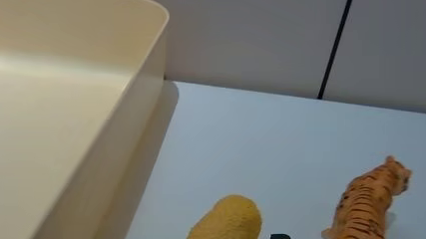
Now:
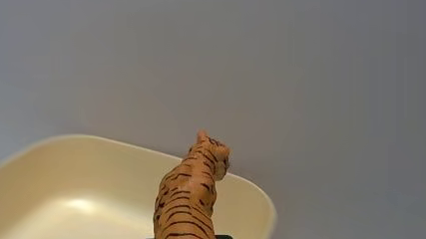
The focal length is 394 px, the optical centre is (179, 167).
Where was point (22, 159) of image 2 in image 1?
out of view
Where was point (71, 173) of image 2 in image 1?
out of view
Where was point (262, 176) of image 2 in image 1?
[158, 0]
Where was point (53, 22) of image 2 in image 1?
out of view
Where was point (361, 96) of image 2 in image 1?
out of view
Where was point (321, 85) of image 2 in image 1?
out of view
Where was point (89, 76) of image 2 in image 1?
out of view
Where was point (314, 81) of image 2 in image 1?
out of view
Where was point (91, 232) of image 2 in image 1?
out of view
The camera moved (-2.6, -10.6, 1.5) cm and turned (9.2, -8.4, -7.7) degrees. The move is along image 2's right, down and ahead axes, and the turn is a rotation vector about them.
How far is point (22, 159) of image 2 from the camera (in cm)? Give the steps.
Match in image 1: out of view, so can't triangulate
Estimated depth: about 38.4 cm
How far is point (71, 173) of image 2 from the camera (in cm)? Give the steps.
Match in image 1: out of view, so can't triangulate
Estimated depth: about 42.8 cm
